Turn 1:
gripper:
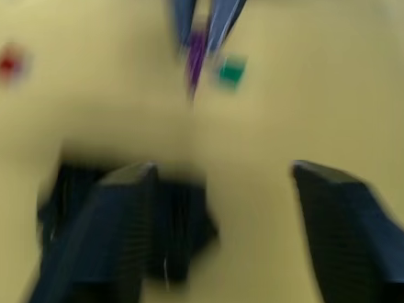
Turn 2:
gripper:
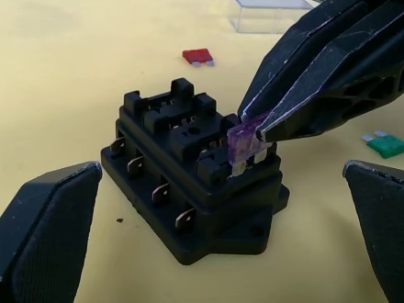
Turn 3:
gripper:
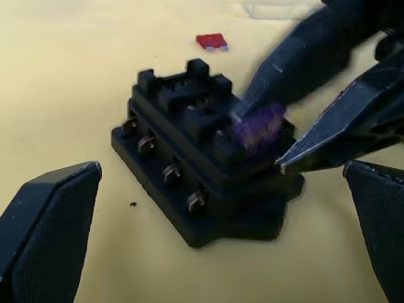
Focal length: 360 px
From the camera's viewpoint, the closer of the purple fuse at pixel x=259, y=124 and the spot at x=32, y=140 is the purple fuse at pixel x=259, y=124.
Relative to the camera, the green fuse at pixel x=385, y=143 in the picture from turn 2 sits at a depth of 183 mm.
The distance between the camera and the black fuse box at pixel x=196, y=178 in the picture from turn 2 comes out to 120 mm.
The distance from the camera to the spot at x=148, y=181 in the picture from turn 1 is 85 mm.
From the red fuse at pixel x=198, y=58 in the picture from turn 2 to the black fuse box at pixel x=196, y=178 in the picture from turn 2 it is 153 mm.
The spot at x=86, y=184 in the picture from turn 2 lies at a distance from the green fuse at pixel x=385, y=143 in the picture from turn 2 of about 153 mm.
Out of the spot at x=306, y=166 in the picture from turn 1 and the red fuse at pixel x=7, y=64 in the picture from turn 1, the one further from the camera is the red fuse at pixel x=7, y=64 in the picture from turn 1.
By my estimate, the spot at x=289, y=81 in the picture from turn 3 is 117 mm from the camera.
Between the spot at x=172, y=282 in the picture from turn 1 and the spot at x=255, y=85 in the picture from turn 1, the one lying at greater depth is the spot at x=255, y=85 in the picture from turn 1.
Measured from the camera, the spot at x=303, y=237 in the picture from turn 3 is 123 mm away.
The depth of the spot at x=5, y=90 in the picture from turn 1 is 211 mm.
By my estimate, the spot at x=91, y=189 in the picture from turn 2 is 96 mm from the camera.
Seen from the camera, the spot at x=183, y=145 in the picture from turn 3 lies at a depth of 126 mm.
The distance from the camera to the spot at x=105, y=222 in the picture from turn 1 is 65 mm.
